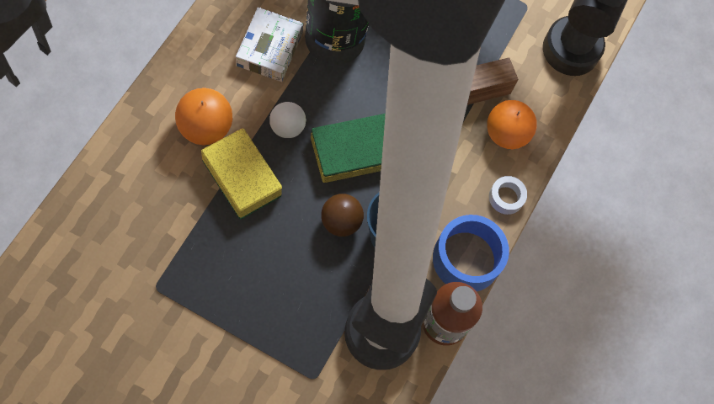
The surface at <436, 295> sits 119 cm from the camera.
The surface at <590, 300> lies at roughly 229 cm from the camera.
The depth of the sponge at <349, 147> is 132 cm.
The sponge at <349, 147> and the bottle at <452, 313> sit about 28 cm from each other.
